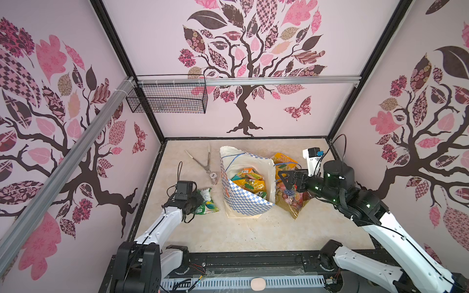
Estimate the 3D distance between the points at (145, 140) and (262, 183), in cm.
74.3
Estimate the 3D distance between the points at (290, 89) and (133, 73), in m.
0.838
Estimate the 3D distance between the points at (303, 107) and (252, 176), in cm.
56.5
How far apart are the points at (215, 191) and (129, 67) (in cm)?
75.5
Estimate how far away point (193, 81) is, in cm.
93.6
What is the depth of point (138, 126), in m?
1.004
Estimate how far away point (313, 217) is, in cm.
89.4
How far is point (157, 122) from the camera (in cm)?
116.4
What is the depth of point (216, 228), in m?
0.868
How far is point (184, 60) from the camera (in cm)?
87.3
